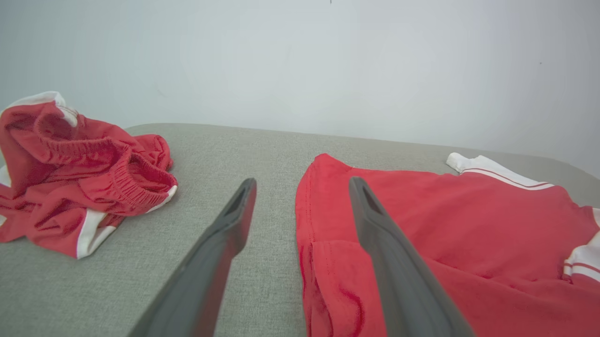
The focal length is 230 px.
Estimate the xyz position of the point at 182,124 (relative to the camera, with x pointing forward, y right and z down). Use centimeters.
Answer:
(46.0, -24.2, -10.9)

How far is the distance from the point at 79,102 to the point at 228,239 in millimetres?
763

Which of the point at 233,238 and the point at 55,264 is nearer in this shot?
the point at 233,238

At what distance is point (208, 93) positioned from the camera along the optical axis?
0.563 meters

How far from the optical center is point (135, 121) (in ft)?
1.943

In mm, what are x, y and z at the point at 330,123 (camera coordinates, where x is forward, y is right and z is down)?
(615, 82, -147)

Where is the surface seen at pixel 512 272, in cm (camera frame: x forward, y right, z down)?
(21.4, 20.9, 9.4)

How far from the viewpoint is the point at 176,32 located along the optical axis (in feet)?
1.618

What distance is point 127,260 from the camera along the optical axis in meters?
0.196

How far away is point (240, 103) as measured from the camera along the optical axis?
1.899ft

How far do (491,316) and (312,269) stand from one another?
0.147 metres

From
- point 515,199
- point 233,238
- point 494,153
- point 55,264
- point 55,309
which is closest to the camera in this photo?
point 233,238

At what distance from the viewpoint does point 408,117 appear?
61.5cm

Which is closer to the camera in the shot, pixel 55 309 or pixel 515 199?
pixel 55 309

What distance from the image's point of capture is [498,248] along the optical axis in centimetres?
23.9

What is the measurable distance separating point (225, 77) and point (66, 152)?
41.5 cm

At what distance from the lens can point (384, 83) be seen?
566mm

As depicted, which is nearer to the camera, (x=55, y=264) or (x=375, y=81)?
(x=55, y=264)

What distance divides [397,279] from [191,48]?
2.034 feet

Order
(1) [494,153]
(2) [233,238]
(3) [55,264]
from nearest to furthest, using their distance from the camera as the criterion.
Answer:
(2) [233,238] → (3) [55,264] → (1) [494,153]

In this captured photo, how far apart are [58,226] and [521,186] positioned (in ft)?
1.894

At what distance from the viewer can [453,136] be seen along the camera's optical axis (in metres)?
0.646

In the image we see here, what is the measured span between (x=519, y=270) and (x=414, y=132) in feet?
1.594
